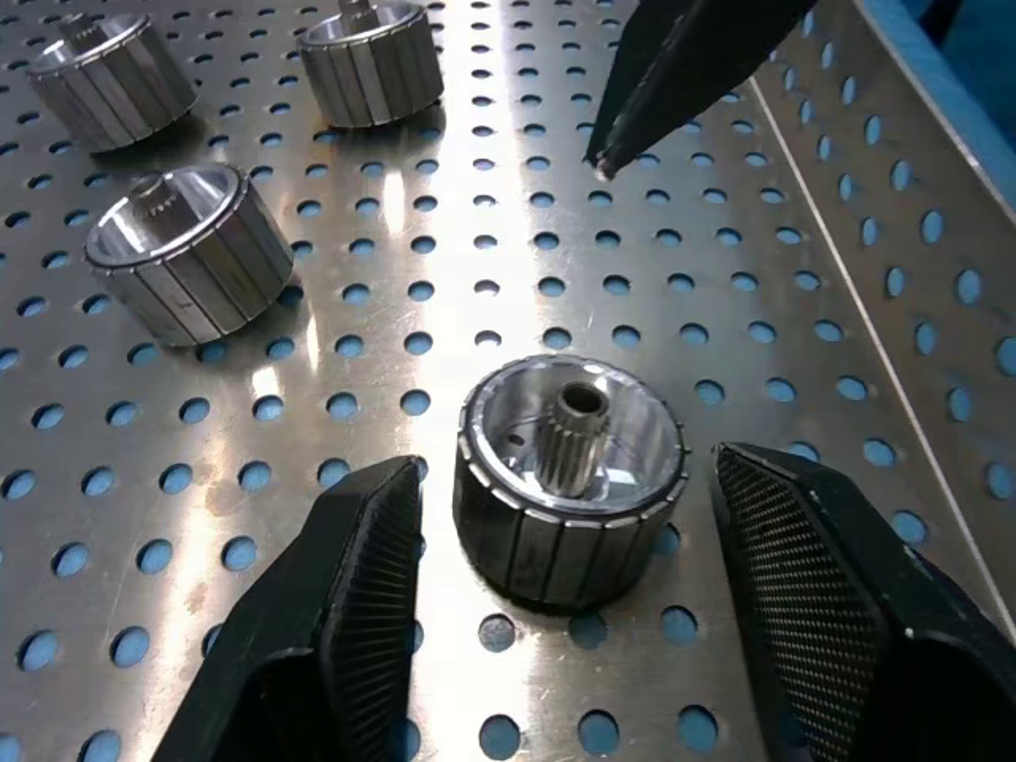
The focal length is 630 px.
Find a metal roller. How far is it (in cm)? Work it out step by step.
Location: (188, 250)
Edge pixels: (133, 187), (256, 314)
Size in the image = √((256 - 133)² + (314 - 187)²) = 177 px
Physical size ≈ 3.6 cm
Depth = focal length × physical size / size in the image = 630 × 3.6 / 177 = 12.8 cm
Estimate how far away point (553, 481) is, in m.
0.099
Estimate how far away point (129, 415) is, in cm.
13.2
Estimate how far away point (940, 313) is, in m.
0.121
